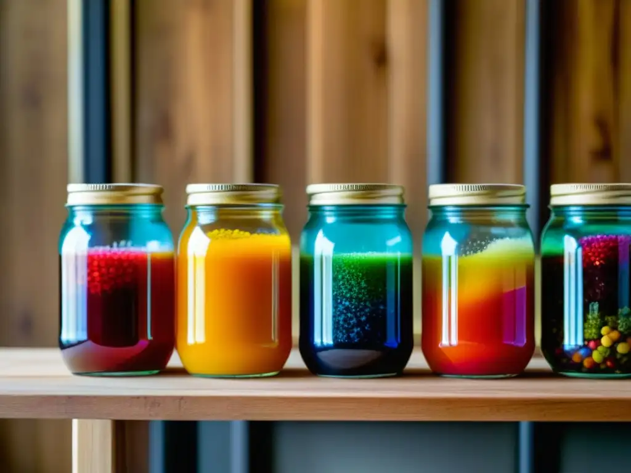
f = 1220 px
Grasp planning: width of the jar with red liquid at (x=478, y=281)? 78 mm
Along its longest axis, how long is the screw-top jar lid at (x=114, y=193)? 68 mm
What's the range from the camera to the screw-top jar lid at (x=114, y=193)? 877 mm
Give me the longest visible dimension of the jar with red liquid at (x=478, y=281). 137 mm
